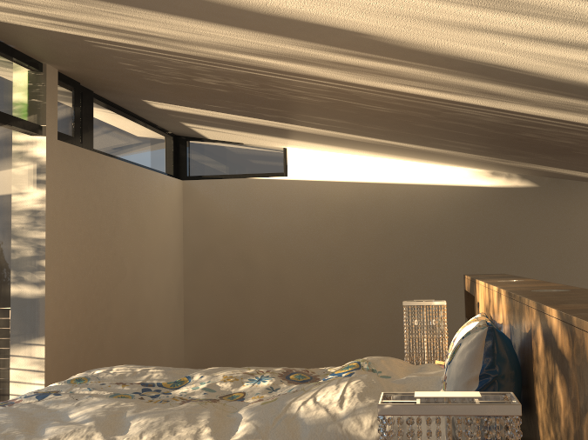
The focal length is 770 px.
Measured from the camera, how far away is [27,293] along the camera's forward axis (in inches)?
196

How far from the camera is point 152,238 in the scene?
7.20 m

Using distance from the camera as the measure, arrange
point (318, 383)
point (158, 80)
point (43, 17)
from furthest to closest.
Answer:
point (158, 80) > point (43, 17) > point (318, 383)

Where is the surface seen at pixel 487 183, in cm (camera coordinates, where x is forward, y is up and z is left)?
(761, 37, -193)

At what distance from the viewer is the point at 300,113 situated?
228 inches

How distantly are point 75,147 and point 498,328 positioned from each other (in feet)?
11.7

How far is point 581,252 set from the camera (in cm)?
743

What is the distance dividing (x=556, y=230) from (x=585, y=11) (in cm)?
502

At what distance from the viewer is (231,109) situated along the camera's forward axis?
604 cm

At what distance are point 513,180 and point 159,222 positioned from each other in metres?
3.49

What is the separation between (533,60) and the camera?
3494 millimetres

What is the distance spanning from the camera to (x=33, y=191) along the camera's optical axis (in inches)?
200

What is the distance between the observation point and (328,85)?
4.67m

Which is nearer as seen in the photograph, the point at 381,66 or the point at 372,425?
the point at 372,425

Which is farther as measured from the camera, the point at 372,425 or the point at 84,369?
the point at 84,369

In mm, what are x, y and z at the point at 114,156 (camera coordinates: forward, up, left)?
(6577, 545, 1522)

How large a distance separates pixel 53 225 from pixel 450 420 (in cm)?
441

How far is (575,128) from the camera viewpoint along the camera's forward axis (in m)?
4.92

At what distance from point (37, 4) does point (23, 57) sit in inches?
52.3

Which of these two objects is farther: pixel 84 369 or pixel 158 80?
pixel 84 369

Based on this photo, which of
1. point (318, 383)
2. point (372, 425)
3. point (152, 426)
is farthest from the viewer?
point (318, 383)

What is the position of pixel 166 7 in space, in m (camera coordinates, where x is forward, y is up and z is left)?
(3.48, 0.96, 0.57)

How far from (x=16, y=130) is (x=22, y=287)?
3.24ft
